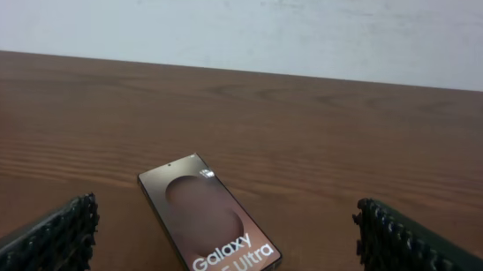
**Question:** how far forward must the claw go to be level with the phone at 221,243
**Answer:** 0.11 meters.

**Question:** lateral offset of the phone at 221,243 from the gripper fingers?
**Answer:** 0.01 meters left.

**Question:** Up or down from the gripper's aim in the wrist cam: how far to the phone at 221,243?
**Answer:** 0.15 meters down.

